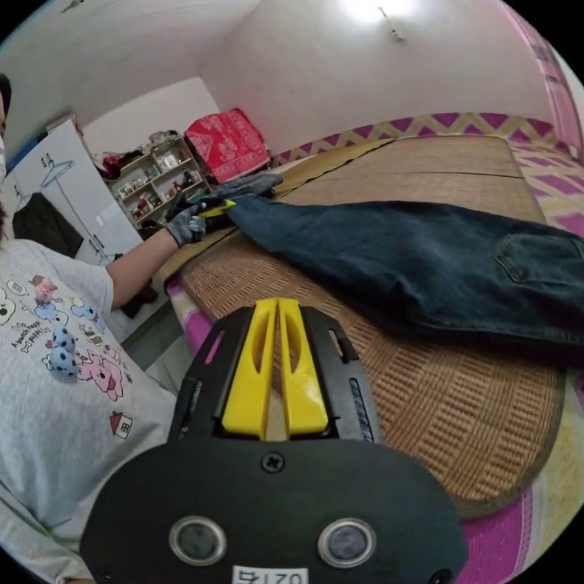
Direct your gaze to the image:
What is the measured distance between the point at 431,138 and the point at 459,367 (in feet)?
6.514

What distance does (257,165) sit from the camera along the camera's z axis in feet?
9.927

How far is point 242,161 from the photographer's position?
2.907m

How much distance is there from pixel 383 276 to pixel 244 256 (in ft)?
1.465

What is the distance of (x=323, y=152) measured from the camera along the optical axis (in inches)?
87.29

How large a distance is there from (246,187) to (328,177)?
451 millimetres

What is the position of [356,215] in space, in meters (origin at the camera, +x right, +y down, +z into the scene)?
(0.159, -0.189, 0.486)

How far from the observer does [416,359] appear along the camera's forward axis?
200mm

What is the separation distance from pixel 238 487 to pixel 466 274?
339 mm

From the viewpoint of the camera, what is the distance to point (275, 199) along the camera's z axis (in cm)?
100.5

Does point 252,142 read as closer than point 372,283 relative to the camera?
No

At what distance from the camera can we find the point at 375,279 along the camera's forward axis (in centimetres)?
27.6

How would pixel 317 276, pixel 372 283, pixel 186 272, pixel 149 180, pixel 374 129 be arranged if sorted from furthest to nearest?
pixel 149 180 → pixel 374 129 → pixel 186 272 → pixel 317 276 → pixel 372 283

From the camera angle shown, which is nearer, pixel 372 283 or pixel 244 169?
pixel 372 283

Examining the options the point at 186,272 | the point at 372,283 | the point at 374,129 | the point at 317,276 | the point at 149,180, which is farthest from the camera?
the point at 149,180

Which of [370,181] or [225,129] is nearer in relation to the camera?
[370,181]

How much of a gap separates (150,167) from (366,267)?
390.7 cm

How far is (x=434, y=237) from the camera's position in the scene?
321 millimetres

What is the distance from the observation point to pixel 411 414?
0.527 feet

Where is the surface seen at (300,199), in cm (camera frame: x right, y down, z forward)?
(3.8, -40.7, 87.5)

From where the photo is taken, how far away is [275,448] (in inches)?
1.81

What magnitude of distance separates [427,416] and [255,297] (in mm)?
356

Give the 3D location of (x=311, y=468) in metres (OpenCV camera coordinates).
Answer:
(0.006, 0.044, 0.042)
